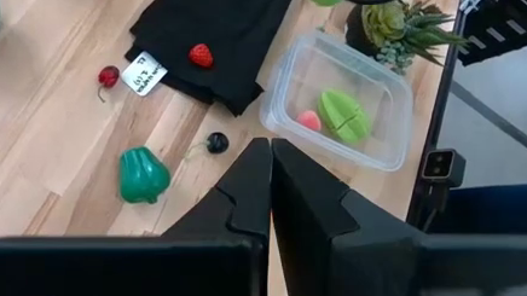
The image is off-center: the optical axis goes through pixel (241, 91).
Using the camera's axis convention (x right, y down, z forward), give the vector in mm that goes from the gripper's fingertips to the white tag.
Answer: -118, -39, 333
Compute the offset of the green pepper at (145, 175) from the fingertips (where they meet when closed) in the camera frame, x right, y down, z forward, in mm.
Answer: -102, 64, 270
